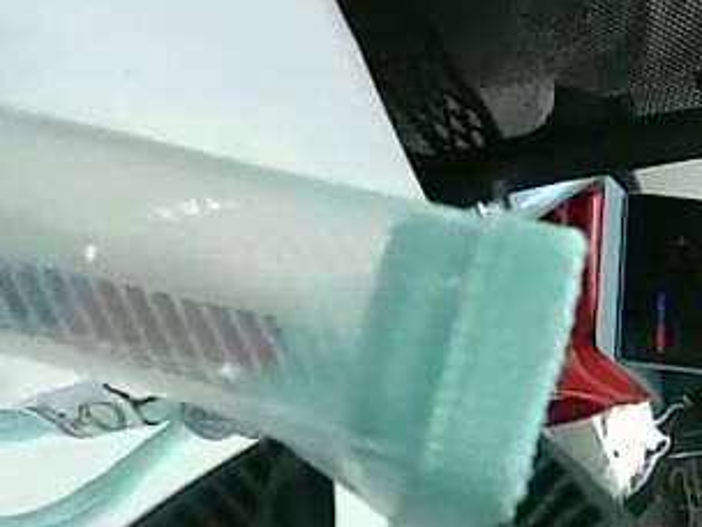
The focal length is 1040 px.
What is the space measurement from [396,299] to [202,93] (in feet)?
1.162

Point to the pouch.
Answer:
(86, 250)

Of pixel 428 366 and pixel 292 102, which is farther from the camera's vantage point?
pixel 292 102

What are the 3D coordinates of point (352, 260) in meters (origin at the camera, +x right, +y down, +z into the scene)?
(0.000, 0.000, 0.120)

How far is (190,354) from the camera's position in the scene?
0.123m

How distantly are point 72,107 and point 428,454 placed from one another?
12.48 inches

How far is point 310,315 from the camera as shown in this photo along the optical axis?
0.387 ft

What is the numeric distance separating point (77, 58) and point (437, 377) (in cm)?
32.6

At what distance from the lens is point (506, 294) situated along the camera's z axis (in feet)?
0.378

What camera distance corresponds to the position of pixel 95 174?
0.130 metres

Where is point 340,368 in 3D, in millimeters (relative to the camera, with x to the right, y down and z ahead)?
(-1, 12, 117)

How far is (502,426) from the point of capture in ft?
0.370

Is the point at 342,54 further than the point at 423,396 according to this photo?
Yes

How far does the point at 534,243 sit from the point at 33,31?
31.8 cm

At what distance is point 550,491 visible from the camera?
0.381 feet

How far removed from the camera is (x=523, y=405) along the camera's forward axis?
11.4cm

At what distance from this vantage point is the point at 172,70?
0.445 m
